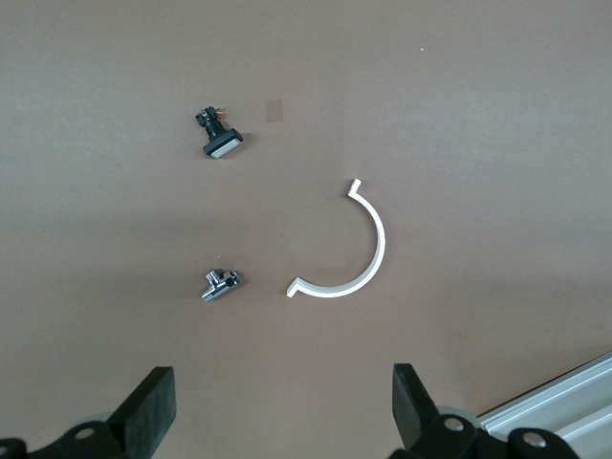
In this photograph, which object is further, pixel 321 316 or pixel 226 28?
pixel 321 316

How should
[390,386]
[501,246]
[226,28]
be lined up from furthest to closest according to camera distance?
[390,386]
[501,246]
[226,28]

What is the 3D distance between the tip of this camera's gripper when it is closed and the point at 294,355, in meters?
0.427

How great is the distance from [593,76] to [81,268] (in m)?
0.773

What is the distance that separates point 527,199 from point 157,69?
0.548m

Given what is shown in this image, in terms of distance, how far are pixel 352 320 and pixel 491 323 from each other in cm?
21.0

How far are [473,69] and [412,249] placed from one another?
25.8cm

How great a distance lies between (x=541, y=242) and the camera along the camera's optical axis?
1.754 ft

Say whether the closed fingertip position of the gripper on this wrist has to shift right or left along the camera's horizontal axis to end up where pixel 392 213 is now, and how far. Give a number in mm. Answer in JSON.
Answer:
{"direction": "right", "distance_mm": 130}

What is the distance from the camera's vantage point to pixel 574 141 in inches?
20.06

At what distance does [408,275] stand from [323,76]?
1.005 ft

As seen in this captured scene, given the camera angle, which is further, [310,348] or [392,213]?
[310,348]

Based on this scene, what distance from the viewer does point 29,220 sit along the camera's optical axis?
1.775 ft

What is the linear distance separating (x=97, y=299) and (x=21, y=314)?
0.123 m

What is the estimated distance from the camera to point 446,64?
0.496 meters

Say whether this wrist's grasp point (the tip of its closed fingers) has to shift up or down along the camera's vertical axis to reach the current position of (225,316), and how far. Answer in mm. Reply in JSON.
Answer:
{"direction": "down", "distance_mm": 63}

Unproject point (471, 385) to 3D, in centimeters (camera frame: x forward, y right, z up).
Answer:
(57.6, 25.5, -23.8)

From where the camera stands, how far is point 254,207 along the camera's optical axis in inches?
20.98

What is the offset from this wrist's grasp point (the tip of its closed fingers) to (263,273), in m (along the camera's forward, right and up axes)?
(0.385, -0.057, 0.004)

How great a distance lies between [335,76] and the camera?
1.642 feet

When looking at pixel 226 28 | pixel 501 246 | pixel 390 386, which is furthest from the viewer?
pixel 390 386

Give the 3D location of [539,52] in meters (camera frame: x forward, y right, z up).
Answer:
(0.491, 0.309, 0.243)

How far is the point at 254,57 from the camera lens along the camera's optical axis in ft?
1.633

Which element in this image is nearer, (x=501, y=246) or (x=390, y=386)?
(x=501, y=246)

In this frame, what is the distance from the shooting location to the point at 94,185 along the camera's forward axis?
0.531m

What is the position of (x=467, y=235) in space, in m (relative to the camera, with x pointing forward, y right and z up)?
(0.535, 0.229, -0.003)

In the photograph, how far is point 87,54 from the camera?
1.641 feet
